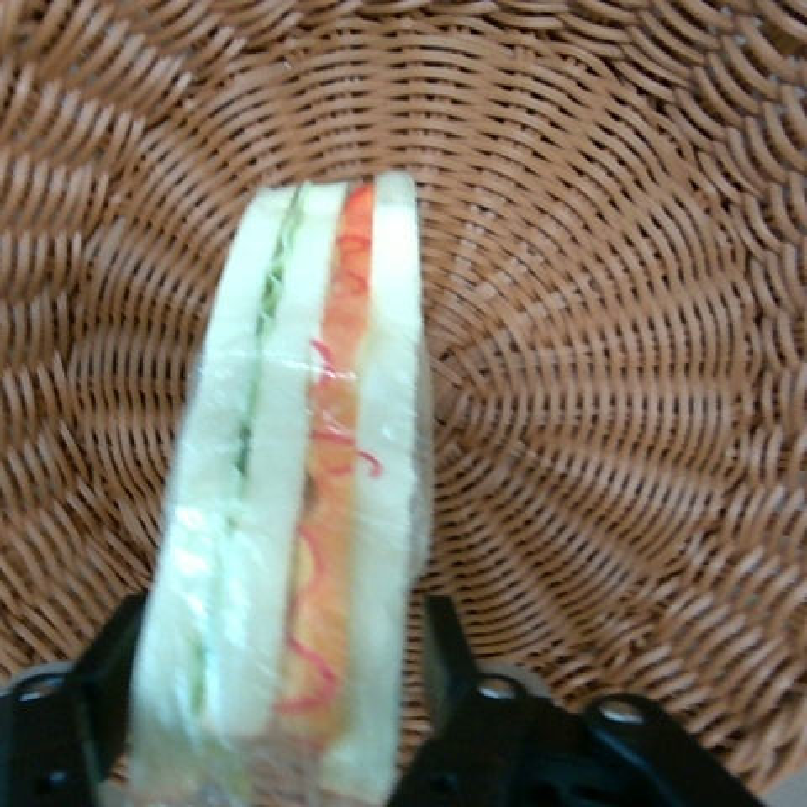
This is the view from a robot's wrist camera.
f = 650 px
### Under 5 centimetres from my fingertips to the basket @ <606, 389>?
No.

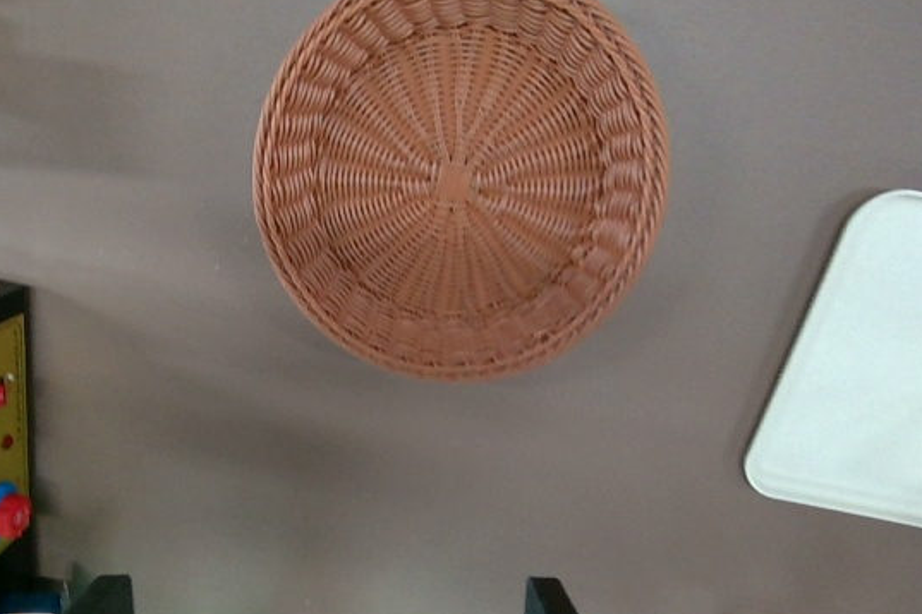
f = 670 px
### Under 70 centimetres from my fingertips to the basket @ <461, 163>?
Yes.

